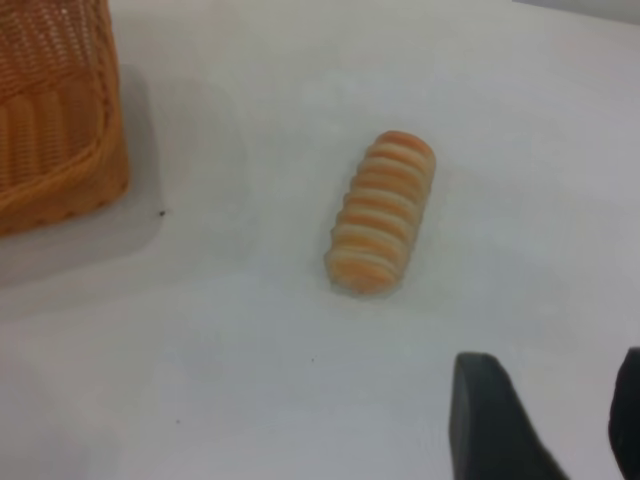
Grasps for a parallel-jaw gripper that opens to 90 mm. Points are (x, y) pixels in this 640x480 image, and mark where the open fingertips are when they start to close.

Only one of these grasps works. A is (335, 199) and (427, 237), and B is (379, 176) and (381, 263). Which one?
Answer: A

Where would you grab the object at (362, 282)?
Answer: [[331, 201], [431, 232]]

